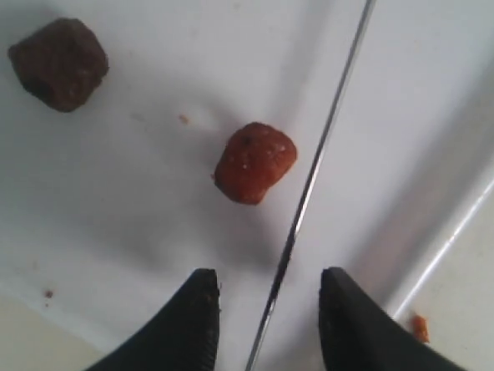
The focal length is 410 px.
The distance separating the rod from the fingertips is four inches.
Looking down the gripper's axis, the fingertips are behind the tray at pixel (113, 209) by one inch.
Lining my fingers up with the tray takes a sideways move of two inches left.
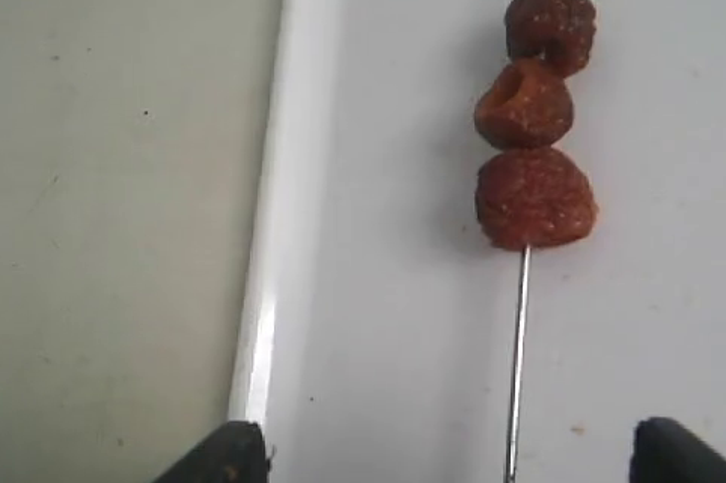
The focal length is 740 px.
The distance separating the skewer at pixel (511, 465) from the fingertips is three inches.
